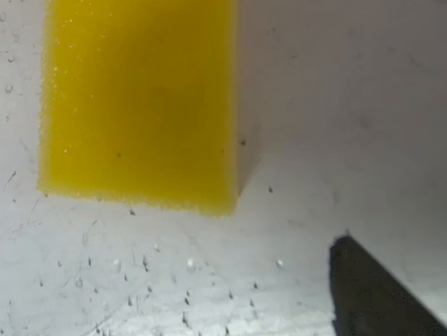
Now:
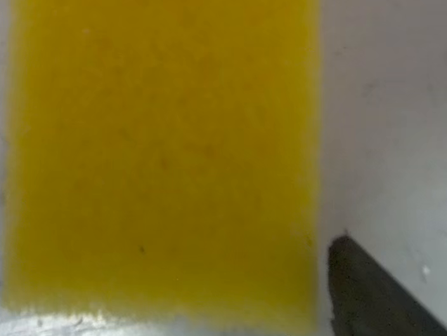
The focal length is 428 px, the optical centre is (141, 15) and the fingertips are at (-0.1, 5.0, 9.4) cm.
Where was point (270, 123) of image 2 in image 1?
[199, 73]
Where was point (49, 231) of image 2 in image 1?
[66, 143]
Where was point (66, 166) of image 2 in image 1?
[76, 101]
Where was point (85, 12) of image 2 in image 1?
[88, 7]
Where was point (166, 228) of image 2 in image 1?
[135, 142]
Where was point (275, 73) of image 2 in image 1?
[203, 40]
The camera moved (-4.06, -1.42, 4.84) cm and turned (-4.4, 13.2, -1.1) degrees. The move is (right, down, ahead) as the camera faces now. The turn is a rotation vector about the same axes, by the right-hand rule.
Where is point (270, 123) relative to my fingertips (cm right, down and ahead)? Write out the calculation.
Match in image 1: (199, 73)
Lens distortion: small
Without the rotation = (199, 73) rotated by (4.4, -13.2, 1.1) degrees = (99, 40)
Shift in x = 99 - 270 = -171 px
Pixels from centre = 99 - 141 = -42 px
Depth = (focal length * move right - pixels from centre * move ahead) / shift = (428 * (-4.06) - (-42) * 4.84) / (-171) = (-1737.68 - (-203.28)) / (-171) = -1534.4 / (-171) = 9.0 cm
Right of the camera: about 2.7 cm
Down from the camera: about 2.1 cm
Offset = (right, down, depth) - fingertips = (2.7, 2.1, 9.0) - (-0.1, 5.0, 9.4) = (2.8, -2.9, -0.4) cm
Between the fingers? no
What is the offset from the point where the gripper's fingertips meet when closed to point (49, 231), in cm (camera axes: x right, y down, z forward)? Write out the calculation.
Match in image 1: (66, 143)
Lens distortion: small
Without the rotation = (66, 143) rotated by (4.4, -13.2, 1.1) degrees = (-42, 113)
Shift in y = 113 - 231 = -118 px
Pixels from centre = 113 - 15 = 98 px
Depth = (focal length * move down - pixels from centre * move ahead) / shift = (428 * (-1.42) - 98 * 4.84) / (-118) = (-607.76 - 474.32) / (-118) = -1082.08 / (-118) = 9.2 cm
Right of the camera: about -2.0 cm
Down from the camera: about 4.3 cm
Offset = (right, down, depth) - fingertips = (-2.0, 4.3, 9.2) - (-0.1, 5.0, 9.4) = (-1.9, -0.7, -0.2) cm
Between the fingers? yes
